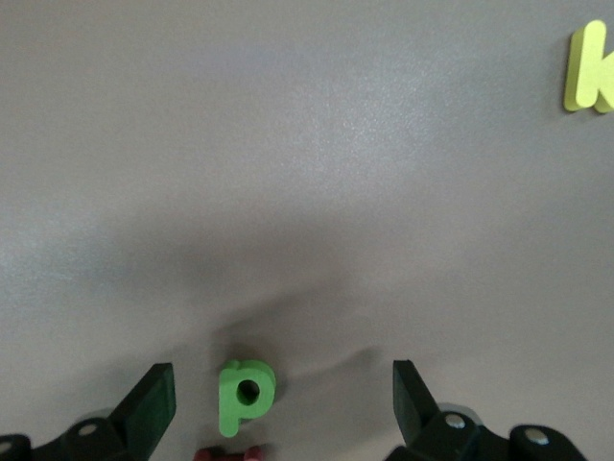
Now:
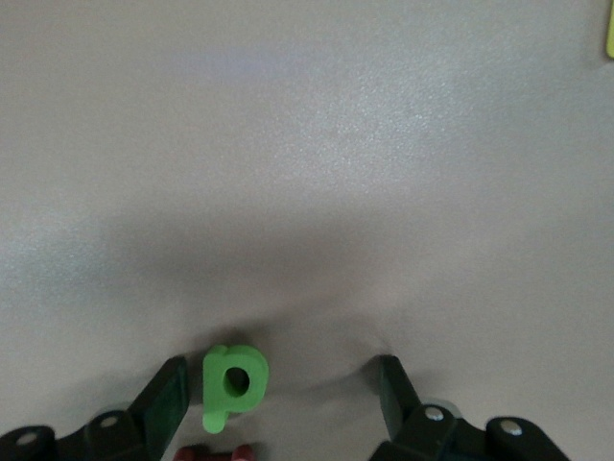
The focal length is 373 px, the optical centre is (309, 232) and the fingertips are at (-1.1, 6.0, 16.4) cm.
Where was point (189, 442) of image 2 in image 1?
[206, 444]
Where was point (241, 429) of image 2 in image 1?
[252, 432]
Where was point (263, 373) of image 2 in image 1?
[272, 384]
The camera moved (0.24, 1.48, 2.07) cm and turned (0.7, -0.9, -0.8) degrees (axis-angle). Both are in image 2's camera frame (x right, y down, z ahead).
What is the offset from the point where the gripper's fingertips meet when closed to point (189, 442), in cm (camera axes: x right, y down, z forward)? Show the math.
Match in image 1: (206, 444)
Lens distortion: small
With the camera's turn undone = (206, 444) rotated by (-0.7, 0.9, 0.8) degrees = (209, 448)
Parallax in x = 209 − 189 = 20 px
Pixels from centre = 209 − 309 = -100 px
Depth = (focal length × move right − pixels from centre × move ahead) ÷ parallax = (373 × 0.24 − (-100) × 2.07) ÷ 20 = (89.52 − (-207)) ÷ 20 = 296.52 ÷ 20 = 14.8 cm
Right of the camera = (x − centre x) × depth ÷ focal length = (189 − 309) × 14.8 ÷ 373 = -4.8 cm
Down from the camera = (y − centre y) × depth ÷ focal length = (442 − 232) × 14.8 ÷ 373 = 8.3 cm
From the fingertips = (right, down, depth) − fingertips = (-4.8, 8.3, 14.8) − (-1.1, 6.0, 16.4) = (-3.7, 2.3, -1.6) cm
Between the fingers? no
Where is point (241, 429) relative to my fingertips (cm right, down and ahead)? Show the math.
Match in image 1: (252, 432)
Lens distortion: small
With the camera's turn undone = (252, 432) rotated by (-0.7, 0.9, 0.8) degrees = (255, 437)
Parallax in x = 255 − 241 = 14 px
Pixels from centre = 255 − 309 = -54 px
Depth = (focal length × move right − pixels from centre × move ahead) ÷ parallax = (373 × 0.24 − (-54) × 2.07) ÷ 14 = (89.52 − (-111.78)) ÷ 14 = 201.3 ÷ 14 = 14.4 cm
Right of the camera = (x − centre x) × depth ÷ focal length = (241 − 309) × 14.4 ÷ 373 = -2.6 cm
Down from the camera = (y − centre y) × depth ÷ focal length = (429 − 232) × 14.4 ÷ 373 = 7.6 cm
From the fingertips = (right, down, depth) − fingertips = (-2.6, 7.6, 14.4) − (-1.1, 6.0, 16.4) = (-1.5, 1.6, -2.0) cm
Between the fingers? maybe
